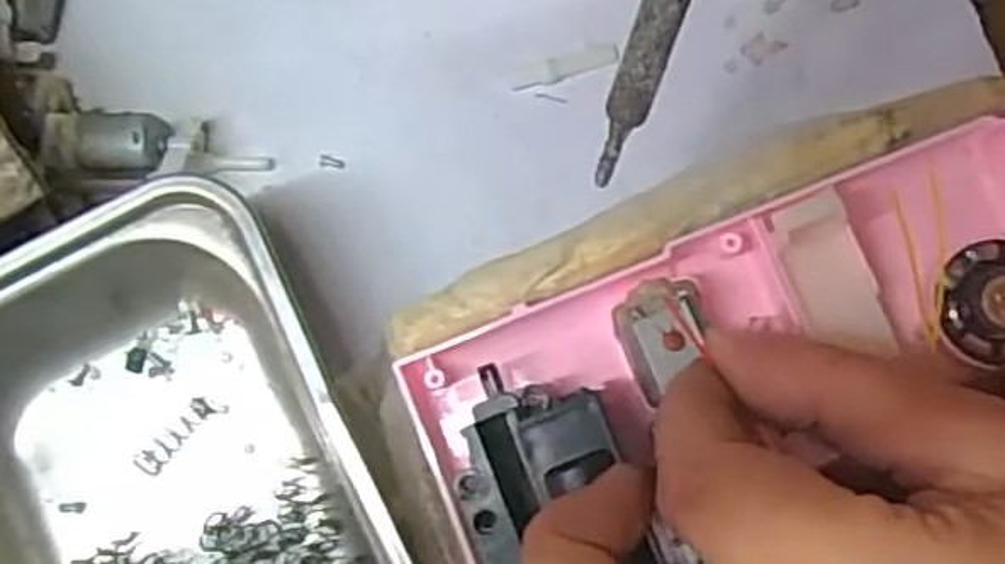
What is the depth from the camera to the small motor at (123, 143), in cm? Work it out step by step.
Opposite edges: (75, 129), (172, 134)
Physical size parallel to the image plane: about 2.6 cm
Apparent size = sqrt((172 - 75)^2 + (134 - 129)^2) = 97 px
Focal length: about 980 px
Distance from the camera = focal length * physical size / apparent size = 980 * 2.6 / 97 = 26.3 cm
